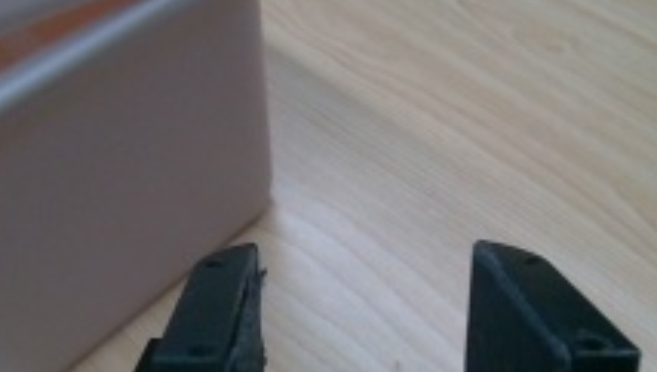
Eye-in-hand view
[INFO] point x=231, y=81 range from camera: 22.7 centimetres
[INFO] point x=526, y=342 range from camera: 8.0 centimetres
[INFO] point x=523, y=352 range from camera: 8.1 centimetres
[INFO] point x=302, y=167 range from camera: 31.5 centimetres
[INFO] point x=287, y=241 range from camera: 29.0 centimetres
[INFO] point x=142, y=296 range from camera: 26.0 centimetres
